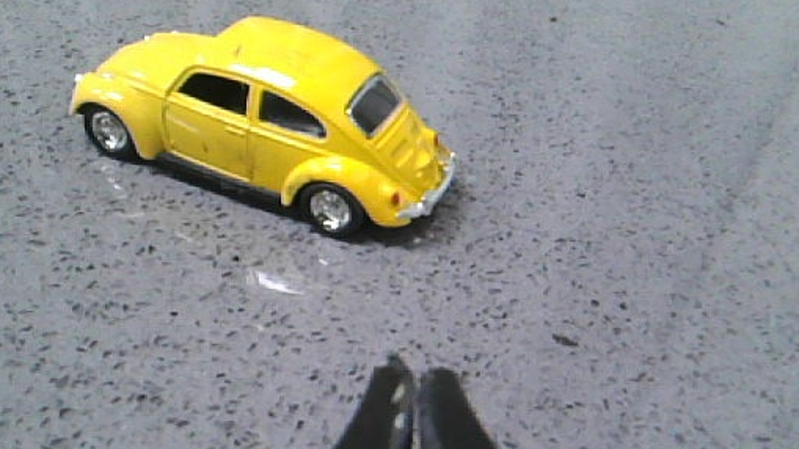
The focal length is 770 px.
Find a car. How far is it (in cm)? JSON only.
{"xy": [267, 105], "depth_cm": 20.0}
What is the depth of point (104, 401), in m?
0.158
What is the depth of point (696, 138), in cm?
28.4
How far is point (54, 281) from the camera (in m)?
0.181
